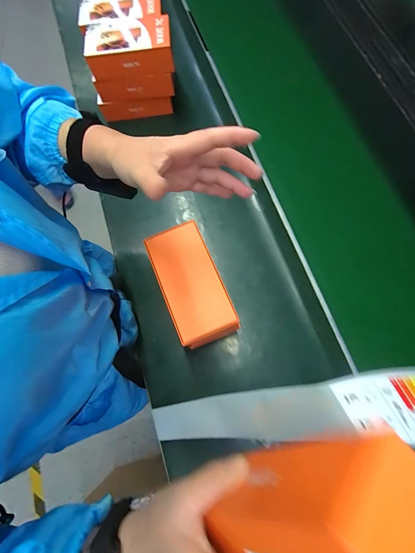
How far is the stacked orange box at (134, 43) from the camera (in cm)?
59.4
